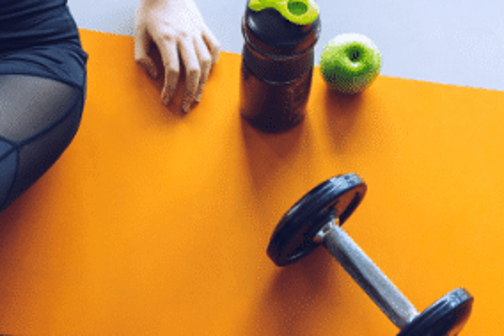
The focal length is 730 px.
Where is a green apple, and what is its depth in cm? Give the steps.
Location: (350, 63)
Opposite edges: (327, 82), (375, 45)
Apparent span = sqrt((375 - 327)**2 + (82 - 45)**2) = 61 px
True span ~ 8.1 cm
Distance from the camera = focal length * true span / apparent span = 730 * 8.1 / 61 = 96.9 cm
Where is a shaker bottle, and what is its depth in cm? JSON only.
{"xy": [277, 54], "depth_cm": 81.8}
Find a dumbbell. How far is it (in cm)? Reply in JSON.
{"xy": [370, 278], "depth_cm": 82.1}
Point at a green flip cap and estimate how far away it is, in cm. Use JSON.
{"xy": [281, 0], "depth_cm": 79.0}
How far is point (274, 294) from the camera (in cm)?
88.8
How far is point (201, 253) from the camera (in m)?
0.910
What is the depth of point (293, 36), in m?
0.795
